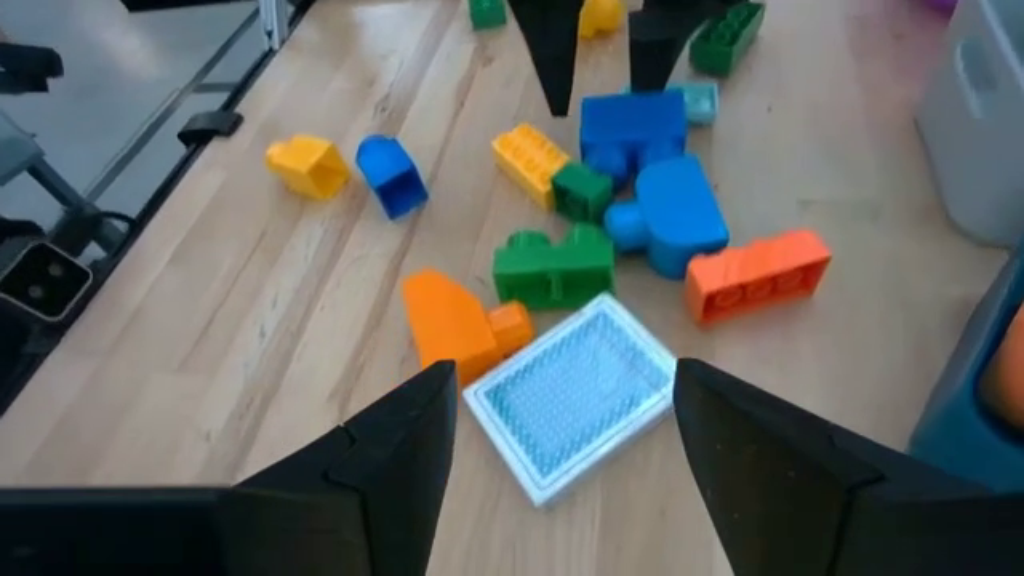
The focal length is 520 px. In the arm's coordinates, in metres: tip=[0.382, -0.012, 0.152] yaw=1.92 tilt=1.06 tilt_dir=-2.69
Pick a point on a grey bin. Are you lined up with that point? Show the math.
Grey bin: pixel (972, 103)
Where the gripper would land if lowered vertically: (598, 546)
Error right in the image ≈ 0.204 m
Error up in the image ≈ 0.178 m
Image right, in the arm's axes = (cos(yaw), sin(yaw)) = (cos(1.92), sin(1.92)) = (-0.342, 0.940)
Image up, in the arm's axes = (-sin(yaw), cos(yaw)) = (-0.940, -0.342)
Move = error right × image right + error up × image up = 0.204 × (-0.342, 0.940) + 0.178 × (-0.940, -0.342) = (-0.237, 0.131) m
New position = tip + move = (0.382, -0.012) + (-0.237, 0.131) = (0.145, 0.119) m
Length of the move = √((-0.237)² + 0.131²) = 0.271 m
Lined up (within 0.02 m)? 0.271 ≥ 0.02, so no
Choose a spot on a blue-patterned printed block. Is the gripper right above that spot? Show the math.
Blue-patterned printed block: pixel (578, 394)
Where the gripper would land if lowered vertically: (598, 546)
Error right in the image ≈ -0.002 m
Error up in the image ≈ 0.060 m
Image right, in the arm's axes = (cos(yaw), sin(yaw)) = (cos(1.92), sin(1.92)) = (-0.342, 0.940)
Image up, in the arm's axes = (-sin(yaw), cos(yaw)) = (-0.940, -0.342)
Move = error right × image right + error up × image up = -0.002 × (-0.342, 0.940) + 0.060 × (-0.940, -0.342) = (-0.056, -0.022) m
New position = tip + move = (0.382, -0.012) + (-0.056, -0.022) = (0.326, -0.034) m
Length of the move = √((-0.056)² + (-0.022)²) = 0.060 m
Lined up (within 0.02 m)? 0.060 ≥ 0.02, so no
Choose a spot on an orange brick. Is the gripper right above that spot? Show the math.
Orange brick: pixel (752, 277)
Where the gripper would land if lowered vertically: (598, 546)
Error right in the image ≈ 0.085 m
Error up in the image ≈ 0.105 m
Image right, in the arm's axes = (cos(yaw), sin(yaw)) = (cos(1.92), sin(1.92)) = (-0.342, 0.940)
Image up, in the arm's axes = (-sin(yaw), cos(yaw)) = (-0.940, -0.342)
Move = error right × image right + error up × image up = 0.085 × (-0.342, 0.940) + 0.105 × (-0.940, -0.342) = (-0.128, 0.044) m
New position = tip + move = (0.382, -0.012) + (-0.128, 0.044) = (0.254, 0.032) m
Length of the move = √((-0.128)² + 0.044²) = 0.135 m
Lined up (within 0.02 m)? 0.135 ≥ 0.02, so no
